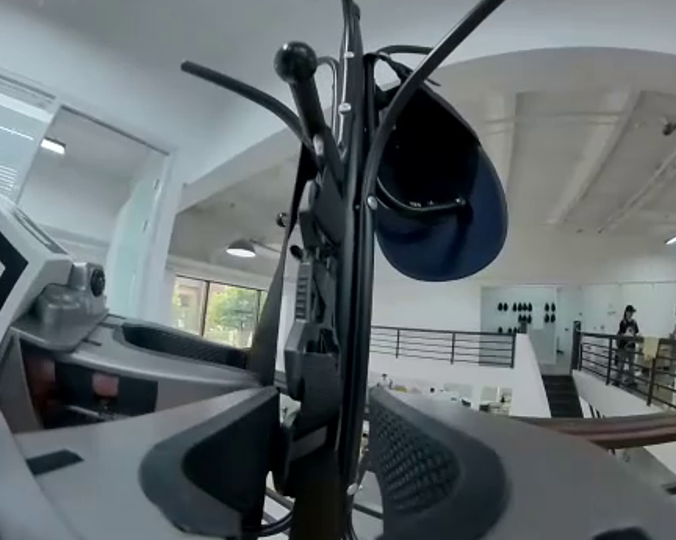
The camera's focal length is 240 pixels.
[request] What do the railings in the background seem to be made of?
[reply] They seem to be made of dark-painted metal.
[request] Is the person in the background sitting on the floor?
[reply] No, the person is standing near a railing.
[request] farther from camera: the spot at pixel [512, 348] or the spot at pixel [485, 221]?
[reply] The spot at pixel [512, 348]
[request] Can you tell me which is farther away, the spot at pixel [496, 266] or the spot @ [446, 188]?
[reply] The spot at pixel [496, 266]
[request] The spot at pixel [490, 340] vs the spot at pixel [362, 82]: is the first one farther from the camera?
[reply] Yes
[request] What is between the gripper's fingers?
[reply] A black strap with a buckle hanging by a dark pole is between the gripper's fingers.
